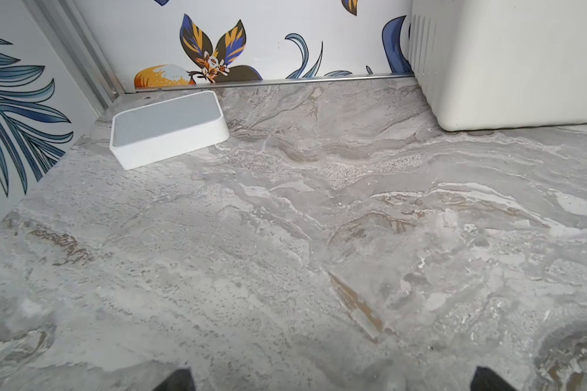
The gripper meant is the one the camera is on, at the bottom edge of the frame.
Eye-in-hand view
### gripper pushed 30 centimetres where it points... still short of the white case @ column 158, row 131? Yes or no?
No

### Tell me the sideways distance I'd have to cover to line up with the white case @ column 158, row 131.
Left 168 millimetres

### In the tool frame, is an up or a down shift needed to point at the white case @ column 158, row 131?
Up

